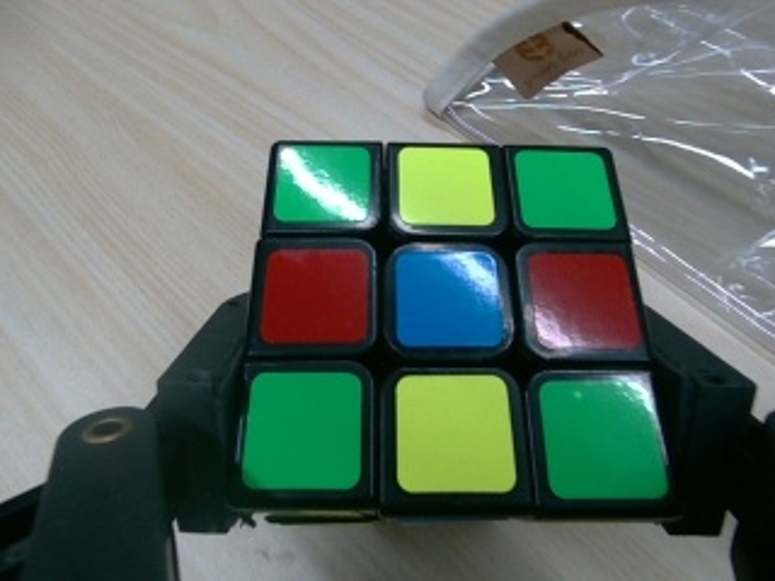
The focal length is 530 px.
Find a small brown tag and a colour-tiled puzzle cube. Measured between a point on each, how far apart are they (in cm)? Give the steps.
Small brown tag: pixel (543, 56), depth ≈ 16.2 cm
Colour-tiled puzzle cube: pixel (449, 320), depth ≈ 6.3 cm
Offset in the image plane ≈ 8.6 cm
Depth offset = 16.2 − 6.3 = 9.9 cm
Straight-line distance = √(offset in the image plane² + depth offset²) = √(8.6² + 9.9²) = 13.1 cm
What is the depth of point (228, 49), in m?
0.213
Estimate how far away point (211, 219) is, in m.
0.179
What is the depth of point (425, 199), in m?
0.071
